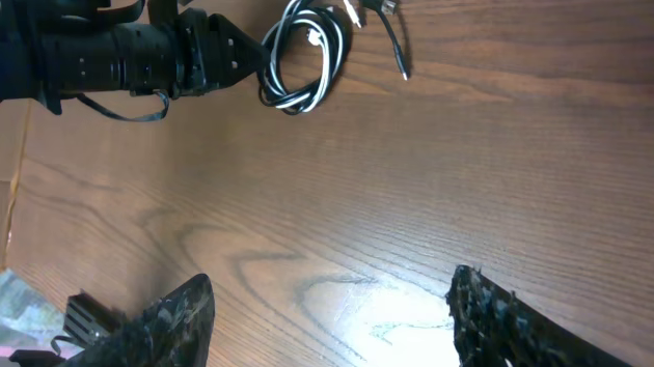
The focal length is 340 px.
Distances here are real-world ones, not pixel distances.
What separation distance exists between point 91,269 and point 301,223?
1.488 ft

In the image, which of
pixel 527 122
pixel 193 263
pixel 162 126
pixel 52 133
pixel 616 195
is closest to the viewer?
pixel 616 195

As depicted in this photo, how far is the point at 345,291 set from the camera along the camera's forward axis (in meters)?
0.339

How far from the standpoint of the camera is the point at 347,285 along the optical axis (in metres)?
0.338

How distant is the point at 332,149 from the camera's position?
1.166 ft

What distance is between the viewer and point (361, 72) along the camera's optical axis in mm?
344

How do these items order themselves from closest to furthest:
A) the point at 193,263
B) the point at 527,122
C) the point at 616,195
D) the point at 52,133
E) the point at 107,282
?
the point at 616,195 < the point at 527,122 < the point at 193,263 < the point at 107,282 < the point at 52,133

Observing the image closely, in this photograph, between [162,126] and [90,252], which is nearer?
[162,126]

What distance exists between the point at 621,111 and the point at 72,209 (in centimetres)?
80.5

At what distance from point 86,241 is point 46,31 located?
19.05 inches

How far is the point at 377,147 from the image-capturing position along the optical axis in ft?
1.085

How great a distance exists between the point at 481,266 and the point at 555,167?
0.097m

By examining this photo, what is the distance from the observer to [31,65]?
0.221 m

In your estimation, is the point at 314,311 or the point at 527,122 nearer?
the point at 527,122

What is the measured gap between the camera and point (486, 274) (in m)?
0.277

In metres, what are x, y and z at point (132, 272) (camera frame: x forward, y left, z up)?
(0.522, 0.306, -0.139)

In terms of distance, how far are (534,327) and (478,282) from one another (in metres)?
0.021

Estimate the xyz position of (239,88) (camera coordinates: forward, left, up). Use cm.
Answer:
(42.9, 11.2, 12.2)

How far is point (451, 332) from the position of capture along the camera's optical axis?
287 millimetres

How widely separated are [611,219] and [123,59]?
387 millimetres

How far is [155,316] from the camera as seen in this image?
7.0 cm

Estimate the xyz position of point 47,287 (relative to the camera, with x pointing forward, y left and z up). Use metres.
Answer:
(0.665, 0.563, -0.210)

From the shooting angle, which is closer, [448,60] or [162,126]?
[448,60]
